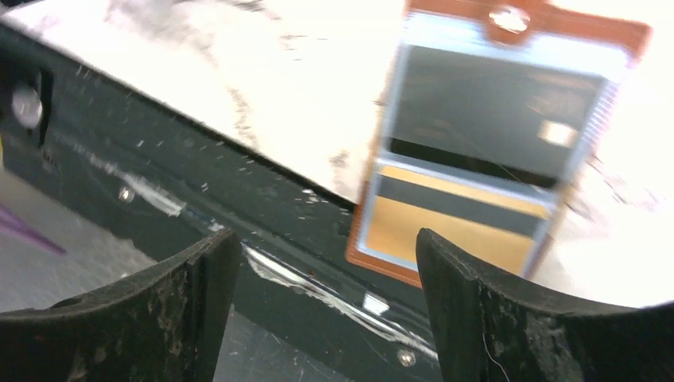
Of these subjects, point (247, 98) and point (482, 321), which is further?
point (247, 98)

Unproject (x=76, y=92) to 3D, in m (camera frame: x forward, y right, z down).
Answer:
(0.257, -0.198, -0.075)

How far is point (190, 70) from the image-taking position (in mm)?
219

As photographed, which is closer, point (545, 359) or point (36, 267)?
point (545, 359)

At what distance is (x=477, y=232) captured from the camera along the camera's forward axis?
0.606 feet

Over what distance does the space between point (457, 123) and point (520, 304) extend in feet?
0.383

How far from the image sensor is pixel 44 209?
0.309 m

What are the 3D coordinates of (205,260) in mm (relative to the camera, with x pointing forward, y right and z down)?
(112, -43, 22)

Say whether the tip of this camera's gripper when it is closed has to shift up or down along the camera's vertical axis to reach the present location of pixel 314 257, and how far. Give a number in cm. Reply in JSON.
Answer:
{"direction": "down", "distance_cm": 2.5}

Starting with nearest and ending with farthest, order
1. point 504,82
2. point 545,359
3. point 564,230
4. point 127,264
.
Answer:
1. point 545,359
2. point 504,82
3. point 564,230
4. point 127,264

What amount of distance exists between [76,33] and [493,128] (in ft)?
0.917

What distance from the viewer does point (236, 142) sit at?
0.226 meters

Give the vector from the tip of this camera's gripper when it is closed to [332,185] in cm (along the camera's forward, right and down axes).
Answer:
(6.4, 0.1, -2.4)

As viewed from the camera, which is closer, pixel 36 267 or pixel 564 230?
pixel 564 230

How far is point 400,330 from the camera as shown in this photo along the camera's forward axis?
0.229m

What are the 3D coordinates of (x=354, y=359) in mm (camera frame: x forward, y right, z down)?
(249, 11, 120)

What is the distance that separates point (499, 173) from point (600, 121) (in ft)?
0.160

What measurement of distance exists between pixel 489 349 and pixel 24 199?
40.2 centimetres

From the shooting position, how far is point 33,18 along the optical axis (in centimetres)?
24.6

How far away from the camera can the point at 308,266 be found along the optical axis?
237mm

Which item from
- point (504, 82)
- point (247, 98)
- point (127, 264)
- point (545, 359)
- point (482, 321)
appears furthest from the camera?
point (127, 264)

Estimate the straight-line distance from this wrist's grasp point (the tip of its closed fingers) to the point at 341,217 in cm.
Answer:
7.1

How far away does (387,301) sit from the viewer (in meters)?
0.227

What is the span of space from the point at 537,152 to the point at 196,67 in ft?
0.661

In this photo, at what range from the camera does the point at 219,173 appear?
0.238 metres

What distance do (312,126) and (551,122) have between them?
0.403 ft

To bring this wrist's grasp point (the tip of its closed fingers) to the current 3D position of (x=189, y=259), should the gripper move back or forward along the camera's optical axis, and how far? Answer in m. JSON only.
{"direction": "back", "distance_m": 0.044}
